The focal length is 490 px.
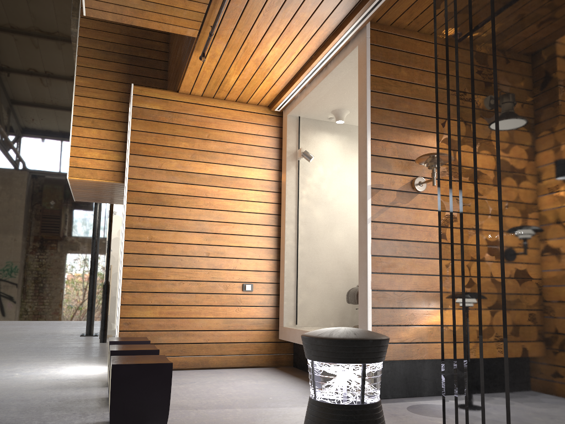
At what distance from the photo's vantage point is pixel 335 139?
19.5ft

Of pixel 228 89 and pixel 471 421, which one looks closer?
pixel 471 421

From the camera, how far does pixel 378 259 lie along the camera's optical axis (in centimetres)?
381

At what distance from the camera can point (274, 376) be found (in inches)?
194

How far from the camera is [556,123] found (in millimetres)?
1235

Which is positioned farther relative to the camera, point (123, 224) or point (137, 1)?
point (123, 224)

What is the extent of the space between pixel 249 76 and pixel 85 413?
351 cm

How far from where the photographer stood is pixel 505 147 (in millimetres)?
1169

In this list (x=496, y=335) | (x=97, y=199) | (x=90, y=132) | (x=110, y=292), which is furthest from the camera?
(x=110, y=292)

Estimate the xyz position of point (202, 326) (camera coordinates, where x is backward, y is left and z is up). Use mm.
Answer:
(-5315, 873, -973)

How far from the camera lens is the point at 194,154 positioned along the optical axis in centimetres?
550

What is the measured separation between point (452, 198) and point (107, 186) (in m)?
5.94

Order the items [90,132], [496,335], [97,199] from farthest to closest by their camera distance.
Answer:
[97,199]
[90,132]
[496,335]

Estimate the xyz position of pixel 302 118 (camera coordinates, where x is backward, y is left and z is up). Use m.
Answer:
(-5.81, -0.23, 1.40)

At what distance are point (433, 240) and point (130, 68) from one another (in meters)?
4.73

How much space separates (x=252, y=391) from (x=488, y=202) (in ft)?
10.8

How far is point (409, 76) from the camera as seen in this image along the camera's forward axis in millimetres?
4108

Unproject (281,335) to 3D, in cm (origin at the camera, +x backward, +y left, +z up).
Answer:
(-549, 2, -111)

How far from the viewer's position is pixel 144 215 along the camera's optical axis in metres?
5.24

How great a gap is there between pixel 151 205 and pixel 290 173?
1.61 metres

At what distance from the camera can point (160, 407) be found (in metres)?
2.85

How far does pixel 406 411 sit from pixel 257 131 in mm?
3591

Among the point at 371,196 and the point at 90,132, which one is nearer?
the point at 371,196
